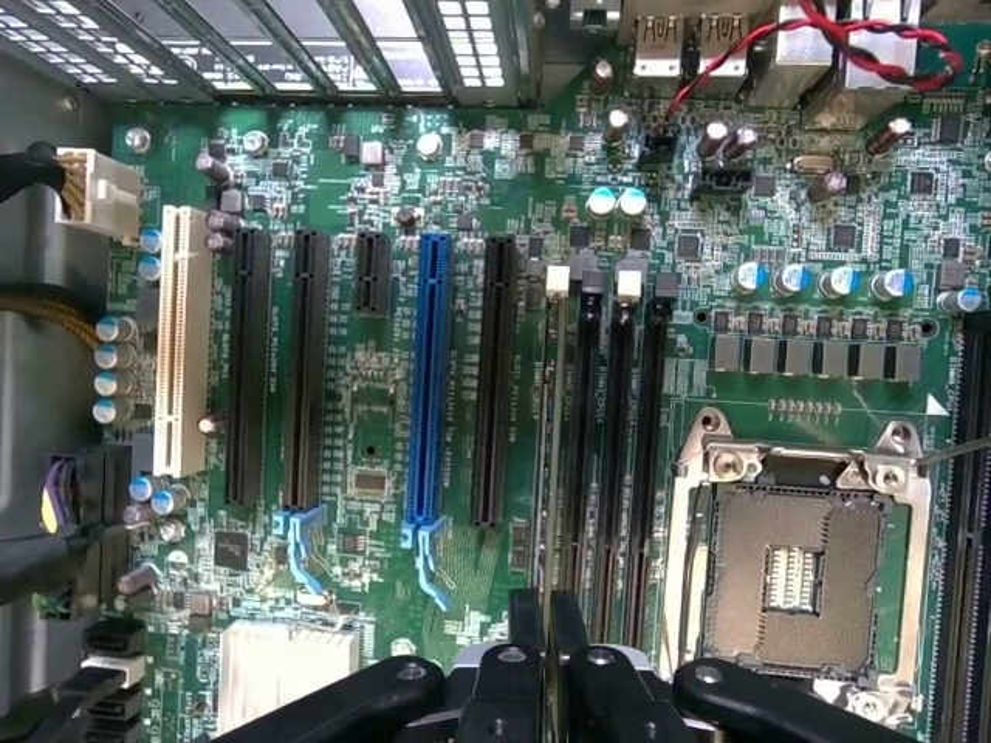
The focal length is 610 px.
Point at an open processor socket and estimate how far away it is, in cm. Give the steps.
Pixel: (799, 567)
Endpoints: (668, 553), (925, 575)
Span in pixels = √((925 - 668)² + (575 - 553)²) = 258 px
True span ≈ 7.8 cm
Distance = focal length × true span / span in pixels = 610 × 7.8 / 258 = 18.4 cm
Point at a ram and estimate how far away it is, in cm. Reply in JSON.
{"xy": [552, 451], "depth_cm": 19.3}
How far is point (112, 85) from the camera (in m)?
0.194
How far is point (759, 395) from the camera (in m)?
0.189
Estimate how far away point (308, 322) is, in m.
0.196
